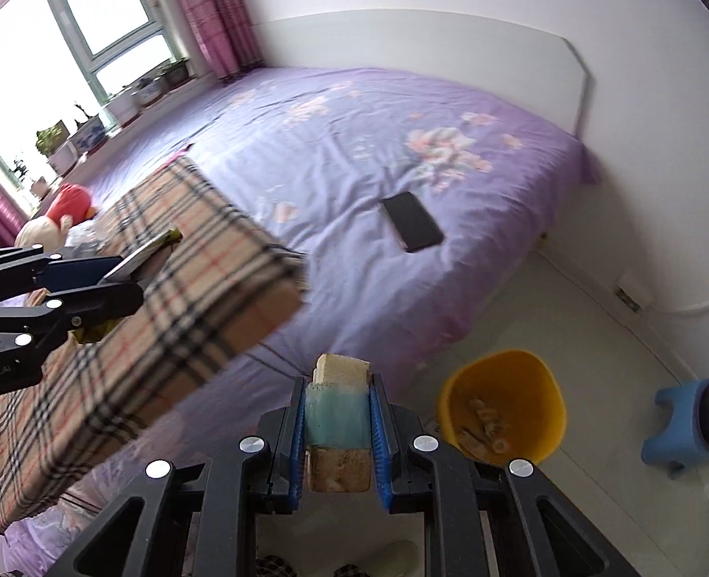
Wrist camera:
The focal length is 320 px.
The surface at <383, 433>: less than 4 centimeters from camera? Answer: No
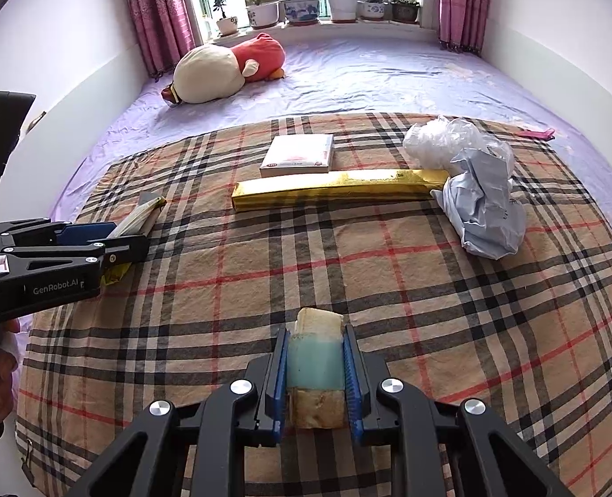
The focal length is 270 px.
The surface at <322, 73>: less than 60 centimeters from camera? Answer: No
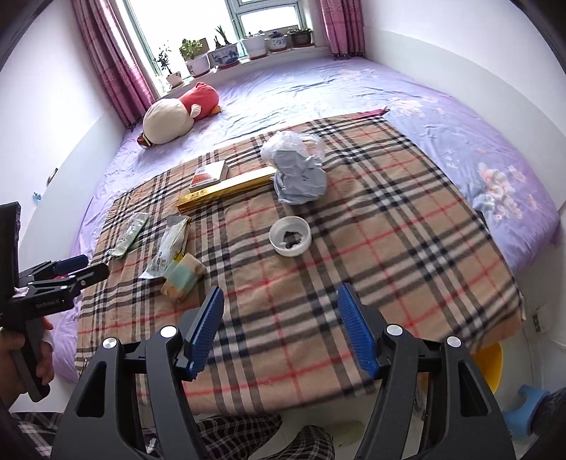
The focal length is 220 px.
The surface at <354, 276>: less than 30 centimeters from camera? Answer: Yes
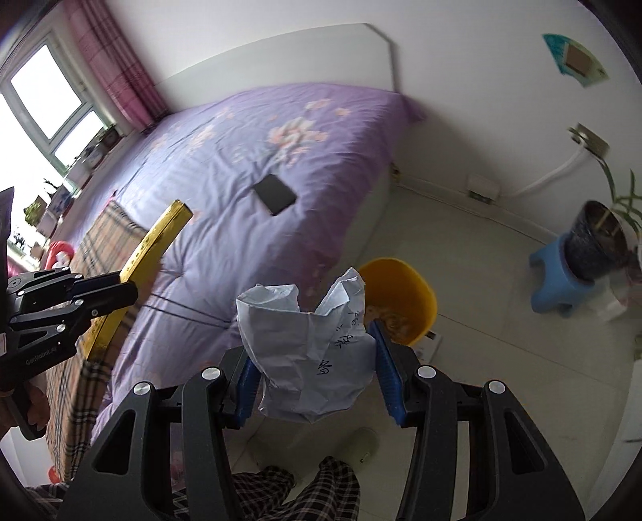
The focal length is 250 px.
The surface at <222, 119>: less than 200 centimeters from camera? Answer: Yes
